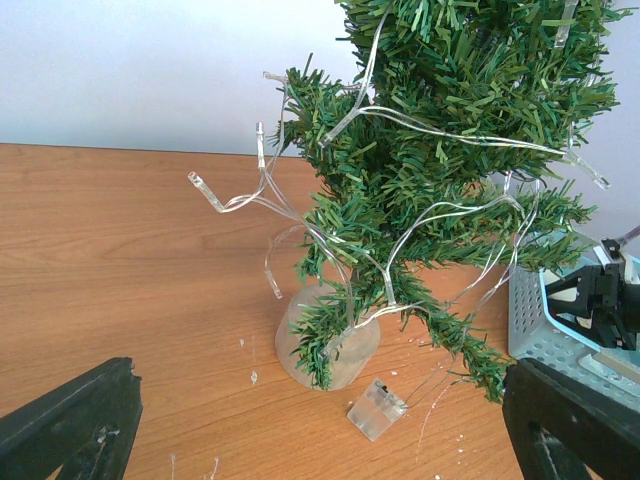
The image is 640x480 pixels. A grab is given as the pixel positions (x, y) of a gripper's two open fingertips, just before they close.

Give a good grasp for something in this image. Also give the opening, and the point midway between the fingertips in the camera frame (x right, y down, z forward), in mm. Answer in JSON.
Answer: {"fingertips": [[337, 409], [409, 412]], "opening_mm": 67, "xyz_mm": [48, 141, 322]}

